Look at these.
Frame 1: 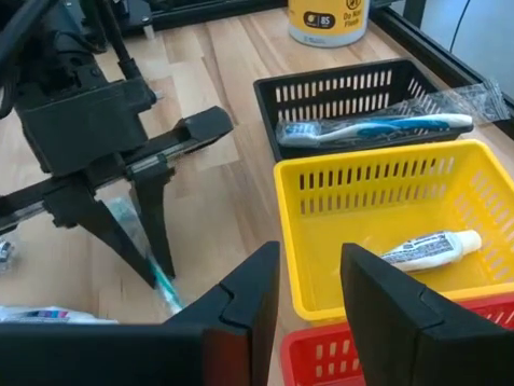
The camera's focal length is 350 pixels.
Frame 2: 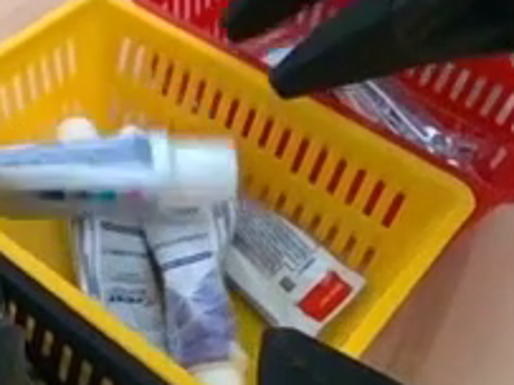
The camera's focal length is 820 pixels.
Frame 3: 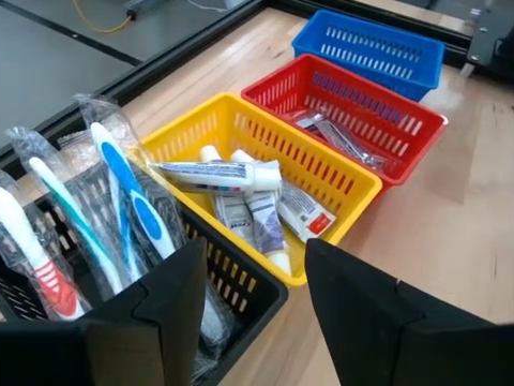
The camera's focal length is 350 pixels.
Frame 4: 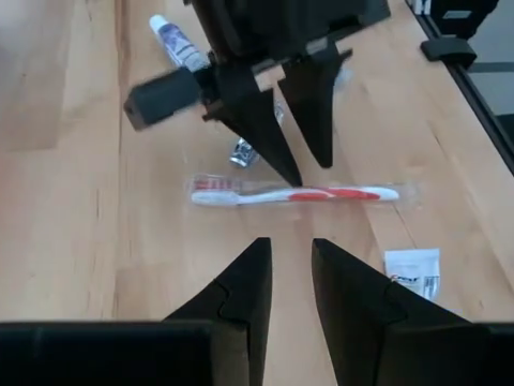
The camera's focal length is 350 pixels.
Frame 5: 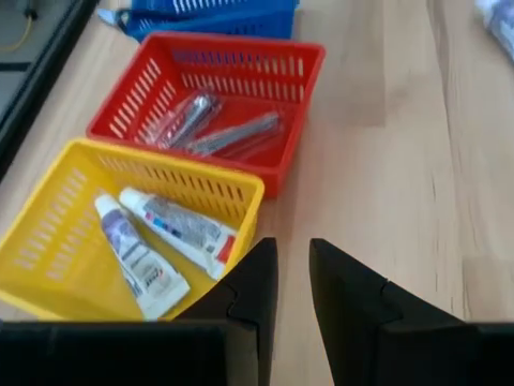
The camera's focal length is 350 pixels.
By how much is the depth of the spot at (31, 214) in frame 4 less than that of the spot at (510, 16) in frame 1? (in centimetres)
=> 194.0
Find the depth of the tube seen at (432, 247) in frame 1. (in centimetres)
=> 22.4
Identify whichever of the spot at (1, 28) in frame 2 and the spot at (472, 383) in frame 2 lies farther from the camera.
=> spot at (1, 28) in frame 2
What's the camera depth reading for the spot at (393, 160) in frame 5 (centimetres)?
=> 25.9
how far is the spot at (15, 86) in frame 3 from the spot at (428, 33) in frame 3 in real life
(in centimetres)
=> 187.5
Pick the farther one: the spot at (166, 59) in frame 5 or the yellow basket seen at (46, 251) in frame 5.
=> spot at (166, 59) in frame 5
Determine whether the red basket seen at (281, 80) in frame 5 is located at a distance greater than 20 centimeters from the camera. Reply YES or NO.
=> YES.
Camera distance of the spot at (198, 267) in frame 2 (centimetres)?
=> 25.9
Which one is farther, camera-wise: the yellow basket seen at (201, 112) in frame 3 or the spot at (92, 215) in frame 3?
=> yellow basket seen at (201, 112) in frame 3
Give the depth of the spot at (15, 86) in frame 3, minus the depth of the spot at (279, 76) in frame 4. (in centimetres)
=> 132.0
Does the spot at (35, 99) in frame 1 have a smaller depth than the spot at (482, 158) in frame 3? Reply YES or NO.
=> YES.
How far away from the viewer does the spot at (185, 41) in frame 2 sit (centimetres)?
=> 29.1
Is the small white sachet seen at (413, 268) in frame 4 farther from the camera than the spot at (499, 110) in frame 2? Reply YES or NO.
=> NO.
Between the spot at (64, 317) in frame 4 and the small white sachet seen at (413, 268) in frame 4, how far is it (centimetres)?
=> 22.9
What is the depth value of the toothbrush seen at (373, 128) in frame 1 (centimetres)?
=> 28.4
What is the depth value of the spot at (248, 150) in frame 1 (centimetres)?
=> 33.5
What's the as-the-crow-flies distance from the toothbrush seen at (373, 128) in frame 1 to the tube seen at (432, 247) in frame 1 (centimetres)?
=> 11.1
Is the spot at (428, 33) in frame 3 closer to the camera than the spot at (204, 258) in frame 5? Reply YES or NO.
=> NO.
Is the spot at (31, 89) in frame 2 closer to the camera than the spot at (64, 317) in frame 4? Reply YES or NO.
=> NO.
